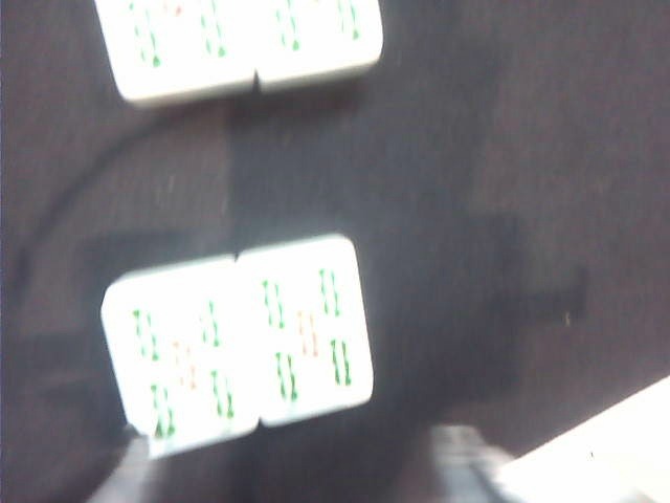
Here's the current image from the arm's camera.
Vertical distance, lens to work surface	15.0 cm
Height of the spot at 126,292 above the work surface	2.0 cm
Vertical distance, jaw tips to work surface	6.2 cm
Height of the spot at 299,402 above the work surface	2.2 cm
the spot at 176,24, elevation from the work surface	2.0 cm
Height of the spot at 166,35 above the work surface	2.0 cm
